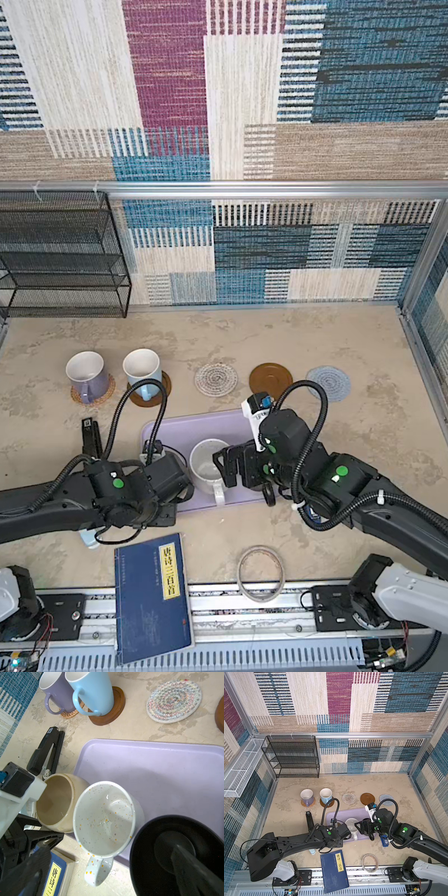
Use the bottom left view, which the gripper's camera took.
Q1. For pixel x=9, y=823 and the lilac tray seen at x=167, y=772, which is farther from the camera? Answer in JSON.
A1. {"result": "lilac tray seen at x=167, y=772"}

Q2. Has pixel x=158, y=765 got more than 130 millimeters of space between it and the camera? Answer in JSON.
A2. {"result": true}

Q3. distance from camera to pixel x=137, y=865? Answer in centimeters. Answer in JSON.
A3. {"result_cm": 14.2}

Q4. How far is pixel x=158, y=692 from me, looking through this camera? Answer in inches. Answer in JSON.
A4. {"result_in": 11.3}

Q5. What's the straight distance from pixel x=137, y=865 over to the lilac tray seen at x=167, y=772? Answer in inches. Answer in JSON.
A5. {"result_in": 6.3}

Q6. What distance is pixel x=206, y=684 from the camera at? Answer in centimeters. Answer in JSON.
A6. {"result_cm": 25.5}

